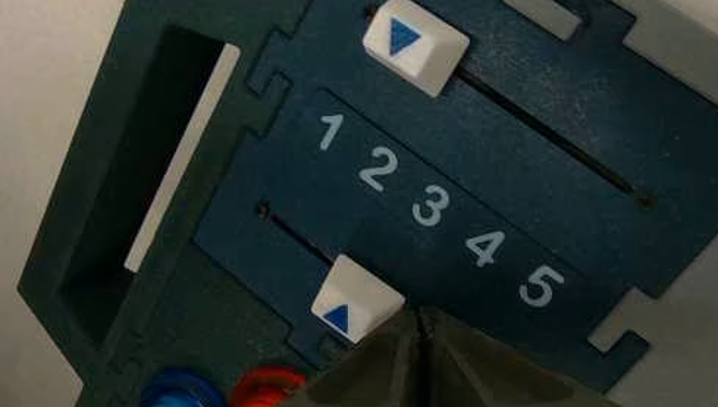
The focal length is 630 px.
[request] camera to the spot at (245, 353) distance pls
[cm] Format: JSON
[reply] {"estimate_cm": 17.2}
[request] How much distance separates the camera from the spot at (452, 403), in cm? Format: JSON
[reply] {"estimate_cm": 10.6}
[request] Let me know the depth of the twin white slider near (416, 44). [cm] Format: JSON
[reply] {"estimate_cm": 12.3}
[request] Distance from the spot at (596, 115) to the twin white slider near (416, 44), in cm? Format: JSON
[reply] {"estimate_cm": 4.0}
